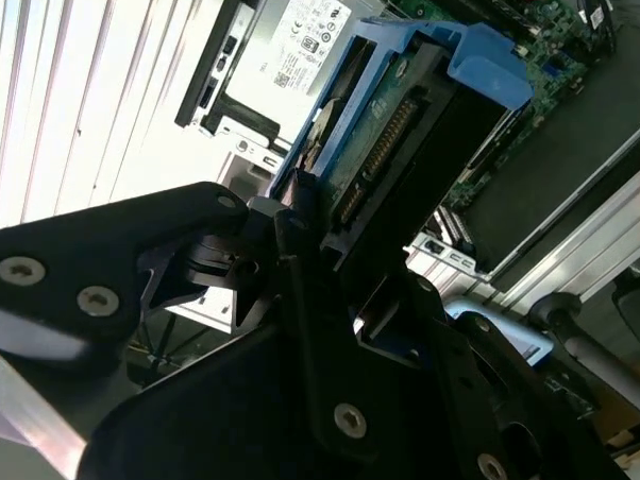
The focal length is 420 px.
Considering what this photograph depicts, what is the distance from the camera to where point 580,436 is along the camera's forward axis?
0.09 metres

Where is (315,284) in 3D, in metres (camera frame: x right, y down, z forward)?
(-0.001, 0.010, 0.092)

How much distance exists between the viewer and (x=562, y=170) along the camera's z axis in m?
0.41

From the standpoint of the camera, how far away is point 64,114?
50.6 cm

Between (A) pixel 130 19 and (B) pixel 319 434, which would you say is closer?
(B) pixel 319 434

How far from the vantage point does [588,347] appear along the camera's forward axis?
2.033ft

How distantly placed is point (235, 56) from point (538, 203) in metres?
0.32

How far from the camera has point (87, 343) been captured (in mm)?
62

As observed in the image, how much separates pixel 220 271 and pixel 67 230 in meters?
0.04

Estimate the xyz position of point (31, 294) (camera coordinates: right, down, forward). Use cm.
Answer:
(-4.4, 0.8, 6.3)

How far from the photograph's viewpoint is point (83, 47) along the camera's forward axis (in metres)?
0.46

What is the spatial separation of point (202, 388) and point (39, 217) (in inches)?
25.67

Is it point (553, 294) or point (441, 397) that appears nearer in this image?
point (441, 397)

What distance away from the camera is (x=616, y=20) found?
44.4 centimetres

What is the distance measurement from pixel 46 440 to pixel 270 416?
0.112ft

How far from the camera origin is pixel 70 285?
6.8 cm

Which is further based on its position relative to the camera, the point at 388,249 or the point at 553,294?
the point at 553,294

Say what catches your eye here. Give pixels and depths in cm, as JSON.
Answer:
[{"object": "disk", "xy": [399, 125], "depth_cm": 11.0}]
